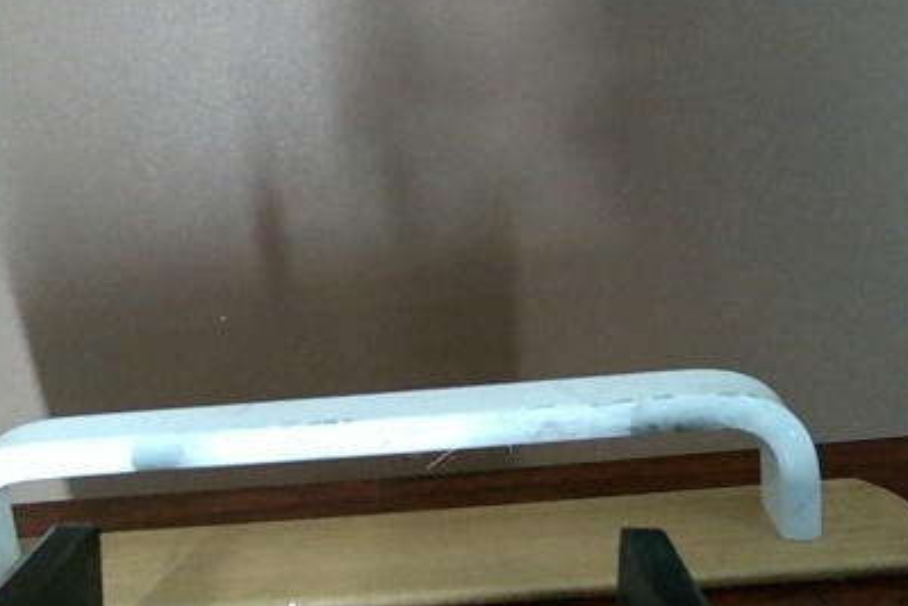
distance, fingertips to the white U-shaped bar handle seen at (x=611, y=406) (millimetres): 53
